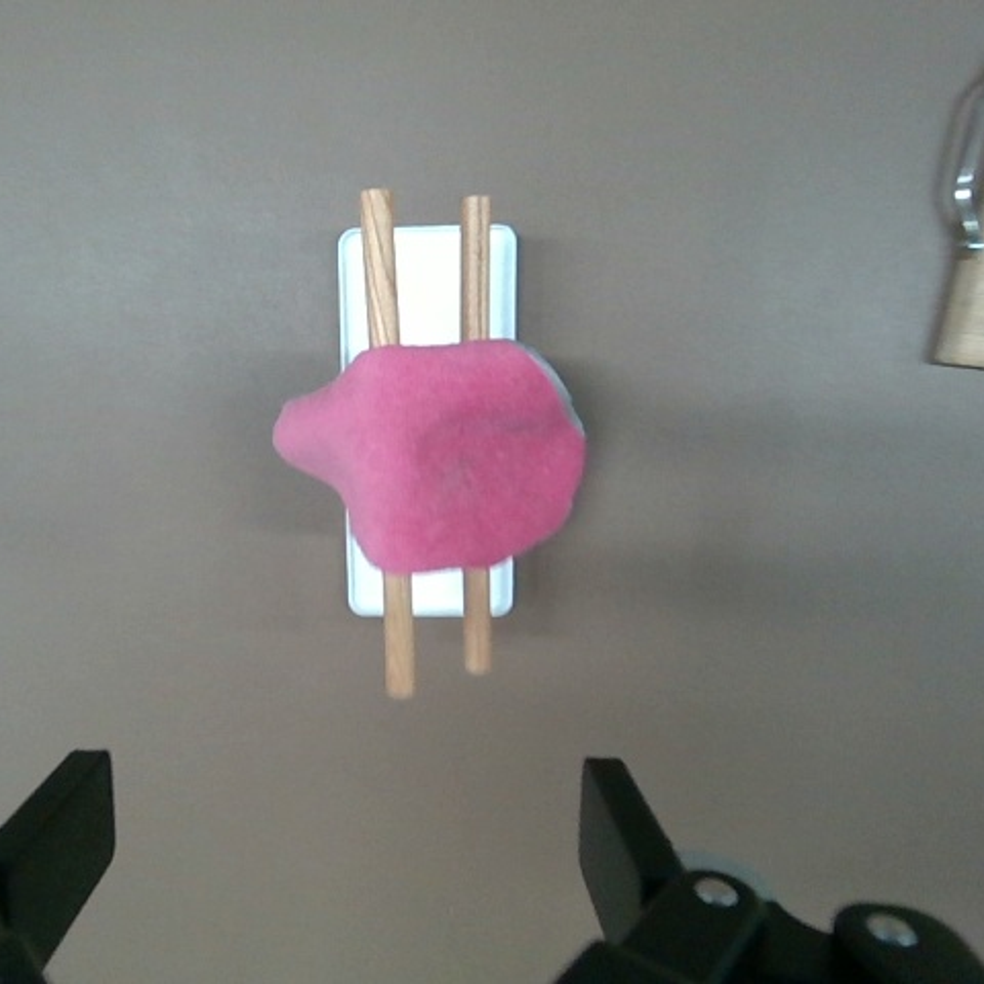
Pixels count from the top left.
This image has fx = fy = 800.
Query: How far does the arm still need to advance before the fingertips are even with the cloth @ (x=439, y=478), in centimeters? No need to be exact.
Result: 22 cm
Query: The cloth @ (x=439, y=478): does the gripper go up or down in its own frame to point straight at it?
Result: up
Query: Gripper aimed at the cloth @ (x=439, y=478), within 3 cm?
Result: no
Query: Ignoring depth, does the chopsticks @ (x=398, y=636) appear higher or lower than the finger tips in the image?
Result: higher
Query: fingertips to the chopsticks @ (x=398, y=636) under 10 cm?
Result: no
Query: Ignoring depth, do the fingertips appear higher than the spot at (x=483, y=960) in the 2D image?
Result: yes
